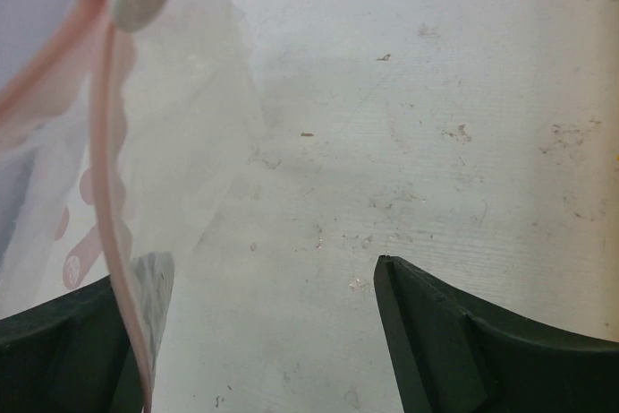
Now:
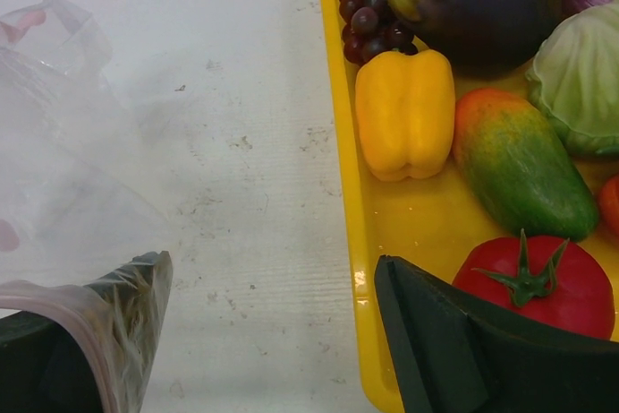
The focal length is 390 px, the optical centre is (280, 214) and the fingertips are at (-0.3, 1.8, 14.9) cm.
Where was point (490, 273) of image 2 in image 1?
out of view
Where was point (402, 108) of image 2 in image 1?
out of view
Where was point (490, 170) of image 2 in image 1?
out of view
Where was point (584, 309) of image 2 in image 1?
out of view
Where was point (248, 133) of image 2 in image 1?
[467, 122]
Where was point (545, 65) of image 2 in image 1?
out of view
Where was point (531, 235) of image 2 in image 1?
out of view
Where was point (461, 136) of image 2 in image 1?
out of view
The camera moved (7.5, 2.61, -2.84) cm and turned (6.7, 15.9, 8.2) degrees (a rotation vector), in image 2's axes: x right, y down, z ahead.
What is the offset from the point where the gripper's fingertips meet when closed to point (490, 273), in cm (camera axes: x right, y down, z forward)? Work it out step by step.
In image 1: out of view, so can't triangulate
Depth by eye ≈ 20.8 cm
Right of the camera = (x - centre x) · depth / focal length = (490 - 280) · 20.8 / 390 = 11.2 cm
Down from the camera = (y - centre y) · depth / focal length = (273 - 214) · 20.8 / 390 = 3.1 cm
From the fingertips = (right, down, depth) - fingertips = (11.2, 3.1, 20.8) - (-0.3, 1.8, 14.9) = (11.5, 1.3, 5.9) cm
Between the fingers? no
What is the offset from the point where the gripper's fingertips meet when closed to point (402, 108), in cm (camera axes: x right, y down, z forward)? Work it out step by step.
In image 1: out of view, so can't triangulate
Depth by eye ≈ 24.9 cm
Right of the camera = (x - centre x) · depth / focal length = (402 - 280) · 24.9 / 390 = 7.8 cm
Down from the camera = (y - centre y) · depth / focal length = (108 - 214) · 24.9 / 390 = -6.8 cm
From the fingertips = (right, down, depth) - fingertips = (7.8, -6.8, 24.9) - (-0.3, 1.8, 14.9) = (8.1, -8.6, 10.0) cm
Between the fingers? no
